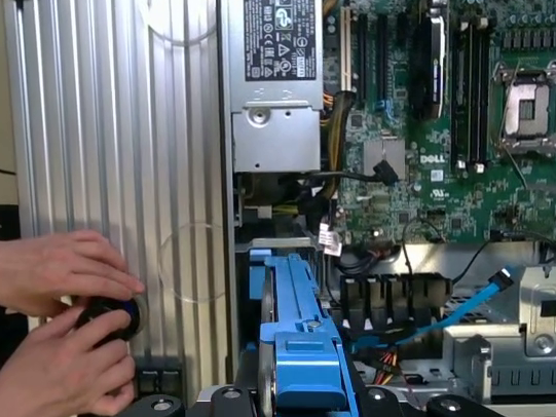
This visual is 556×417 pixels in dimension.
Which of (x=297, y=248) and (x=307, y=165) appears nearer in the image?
(x=307, y=165)

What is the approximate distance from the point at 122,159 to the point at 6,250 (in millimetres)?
151

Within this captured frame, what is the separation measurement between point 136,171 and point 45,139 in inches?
4.32

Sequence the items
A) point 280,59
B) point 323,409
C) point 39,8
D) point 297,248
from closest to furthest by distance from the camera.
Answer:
point 323,409
point 280,59
point 297,248
point 39,8

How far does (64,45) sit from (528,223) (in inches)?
21.99

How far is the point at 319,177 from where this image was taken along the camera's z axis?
1.184 ft

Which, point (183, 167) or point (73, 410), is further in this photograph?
point (183, 167)

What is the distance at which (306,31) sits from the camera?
0.934ft

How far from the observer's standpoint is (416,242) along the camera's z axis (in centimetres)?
45.5

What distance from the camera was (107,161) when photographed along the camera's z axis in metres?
0.459

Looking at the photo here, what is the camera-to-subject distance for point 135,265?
0.469 metres

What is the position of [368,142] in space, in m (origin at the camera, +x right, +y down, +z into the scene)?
(0.096, -0.070, 0.432)

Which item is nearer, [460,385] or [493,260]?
[460,385]

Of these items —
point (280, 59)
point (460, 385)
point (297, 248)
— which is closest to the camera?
point (280, 59)

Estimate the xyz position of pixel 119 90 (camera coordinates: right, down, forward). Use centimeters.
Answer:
(-18.1, -13.4, 45.3)

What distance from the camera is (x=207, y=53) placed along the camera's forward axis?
0.447 meters

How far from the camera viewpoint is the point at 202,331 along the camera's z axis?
1.565 ft

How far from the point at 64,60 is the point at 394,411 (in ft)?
1.617

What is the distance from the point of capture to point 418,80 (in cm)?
39.9

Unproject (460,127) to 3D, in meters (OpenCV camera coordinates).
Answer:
(0.190, -0.084, 0.425)

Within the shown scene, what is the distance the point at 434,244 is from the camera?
1.552 feet

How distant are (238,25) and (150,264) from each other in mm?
298

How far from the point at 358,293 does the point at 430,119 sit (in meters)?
0.177
